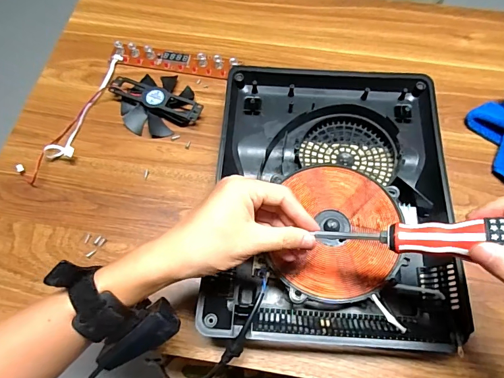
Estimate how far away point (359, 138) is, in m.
0.426
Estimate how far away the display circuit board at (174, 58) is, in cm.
56.9
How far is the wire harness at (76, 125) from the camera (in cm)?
52.2
